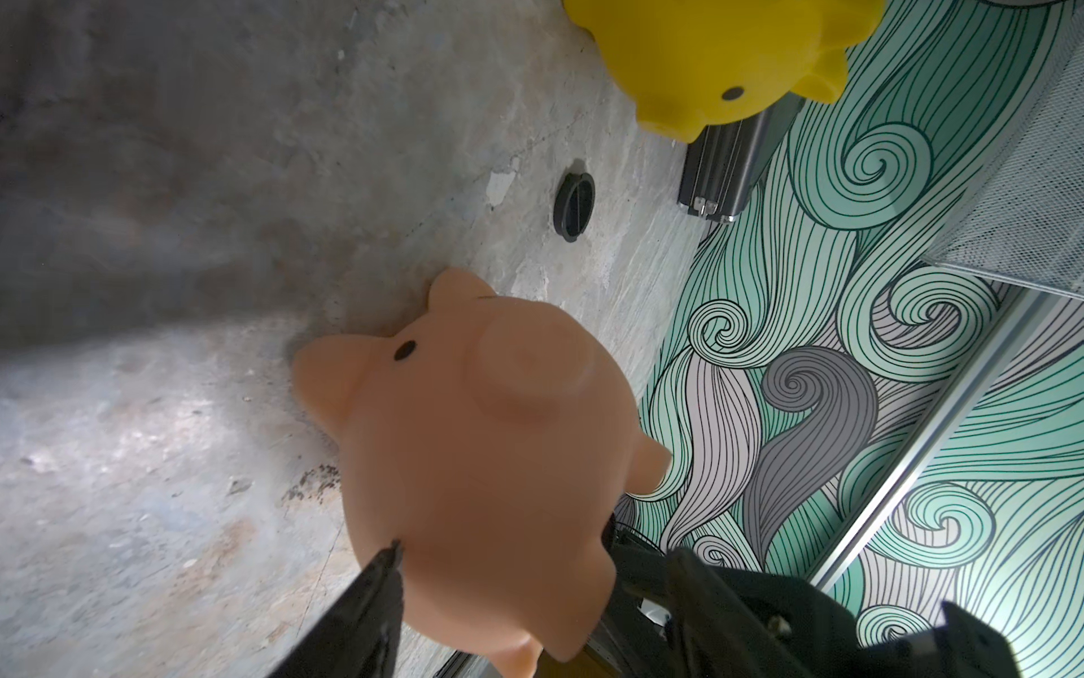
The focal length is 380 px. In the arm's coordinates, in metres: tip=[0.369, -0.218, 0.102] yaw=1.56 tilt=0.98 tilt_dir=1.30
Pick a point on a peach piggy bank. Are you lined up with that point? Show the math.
Peach piggy bank: at (480, 420)
Spot straight below the gripper: (500, 534)
Error right in the image ≈ 0.013 m (as if seen from straight overhead; perspective puts the point's pixel left of the landing spot)
Error up in the image ≈ 0.021 m
Image right, in the arm's axes = (cos(yaw), sin(yaw)) = (cos(1.56), sin(1.56)) = (0.011, 1.000)
Image up, in the arm's axes = (-sin(yaw), cos(yaw)) = (-1.000, 0.011)
Move = error right × image right + error up × image up = 0.013 × (0.011, 1.000) + 0.021 × (-1.000, 0.011) = (-0.021, 0.013) m
Target = tip + move = (0.369, -0.218) + (-0.021, 0.013) = (0.348, -0.205) m
Distance to move = √((-0.021)² + 0.013²) = 0.025 m
Lined up (within 0.02 m)? 0.025 ≥ 0.02, so no
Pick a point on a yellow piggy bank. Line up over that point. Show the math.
Yellow piggy bank: at (706, 60)
Spot straight below the gripper: (500, 534)
Error right in the image ≈ 0.141 m
Error up in the image ≈ 0.088 m
Image right, in the arm's axes = (cos(yaw), sin(yaw)) = (cos(1.56), sin(1.56)) = (0.011, 1.000)
Image up, in the arm's axes = (-sin(yaw), cos(yaw)) = (-1.000, 0.011)
Move = error right × image right + error up × image up = 0.141 × (0.011, 1.000) + 0.088 × (-1.000, 0.011) = (-0.086, 0.142) m
Target = tip + move = (0.369, -0.218) + (-0.086, 0.142) = (0.283, -0.076) m
Distance to move = √((-0.086)² + 0.142²) = 0.166 m
Already lined up (within 0.02 m)? 0.166 ≥ 0.02, so no
